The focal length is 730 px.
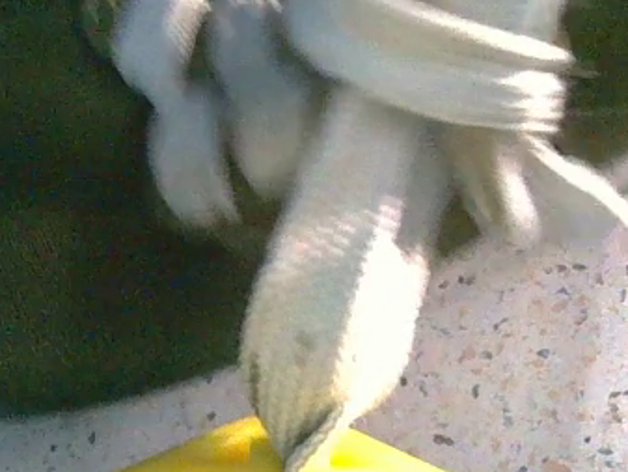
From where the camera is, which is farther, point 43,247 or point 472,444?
point 472,444

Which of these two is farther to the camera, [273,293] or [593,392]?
[593,392]

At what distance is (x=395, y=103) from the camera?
0.079 metres

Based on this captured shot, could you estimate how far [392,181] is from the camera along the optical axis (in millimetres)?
80

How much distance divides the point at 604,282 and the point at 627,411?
0.092 feet

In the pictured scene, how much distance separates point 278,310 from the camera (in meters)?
0.079

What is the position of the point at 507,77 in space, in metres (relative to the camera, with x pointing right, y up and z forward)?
(0.021, 0.017, 0.078)

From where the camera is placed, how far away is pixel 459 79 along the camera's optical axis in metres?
0.078

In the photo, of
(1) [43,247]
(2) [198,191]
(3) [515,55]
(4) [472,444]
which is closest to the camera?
(3) [515,55]

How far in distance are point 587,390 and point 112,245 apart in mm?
106

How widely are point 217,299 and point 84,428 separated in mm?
52

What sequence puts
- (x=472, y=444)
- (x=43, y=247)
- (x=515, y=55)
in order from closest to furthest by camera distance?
(x=515, y=55)
(x=43, y=247)
(x=472, y=444)

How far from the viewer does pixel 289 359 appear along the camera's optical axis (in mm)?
78

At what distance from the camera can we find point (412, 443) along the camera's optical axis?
163 mm

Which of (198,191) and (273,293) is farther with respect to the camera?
(198,191)

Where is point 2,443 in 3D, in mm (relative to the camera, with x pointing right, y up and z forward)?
(-71, -47, 165)

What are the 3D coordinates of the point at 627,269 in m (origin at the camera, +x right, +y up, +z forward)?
(0.070, -0.007, 0.165)

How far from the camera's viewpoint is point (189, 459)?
79 millimetres

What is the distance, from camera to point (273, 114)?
0.351 feet

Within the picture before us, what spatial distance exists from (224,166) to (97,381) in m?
0.058

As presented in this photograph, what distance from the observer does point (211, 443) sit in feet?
0.275

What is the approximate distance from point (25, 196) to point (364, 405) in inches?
3.50
